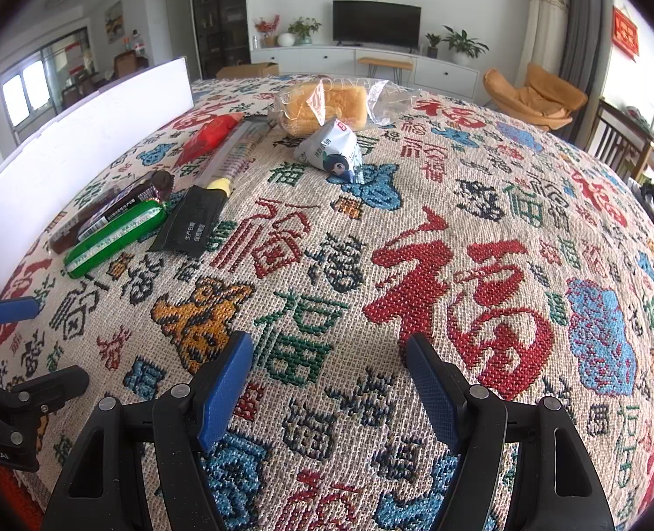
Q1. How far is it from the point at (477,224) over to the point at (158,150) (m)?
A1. 0.356 m

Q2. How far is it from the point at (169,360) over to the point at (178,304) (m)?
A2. 0.033 m

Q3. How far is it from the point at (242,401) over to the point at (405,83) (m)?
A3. 2.806 m

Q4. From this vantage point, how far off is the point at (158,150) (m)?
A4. 0.273 m

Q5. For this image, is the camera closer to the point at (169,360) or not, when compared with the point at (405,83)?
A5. Yes

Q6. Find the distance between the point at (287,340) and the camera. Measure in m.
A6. 0.124 m

